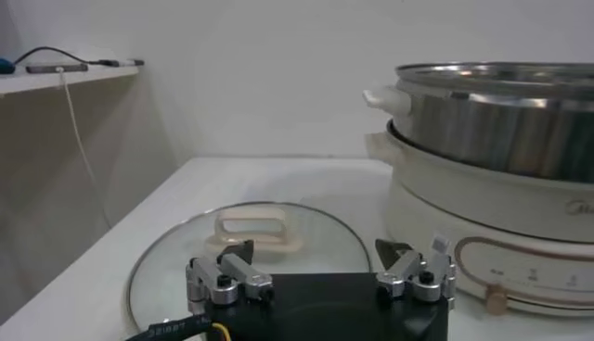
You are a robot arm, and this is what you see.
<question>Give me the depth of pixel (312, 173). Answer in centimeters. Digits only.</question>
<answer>63.2</answer>
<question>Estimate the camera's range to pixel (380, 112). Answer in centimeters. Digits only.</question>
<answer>66.7</answer>
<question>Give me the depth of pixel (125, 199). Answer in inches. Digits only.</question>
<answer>31.6</answer>
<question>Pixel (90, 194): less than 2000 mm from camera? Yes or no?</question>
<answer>yes</answer>
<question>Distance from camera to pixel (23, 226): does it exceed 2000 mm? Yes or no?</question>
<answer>no</answer>
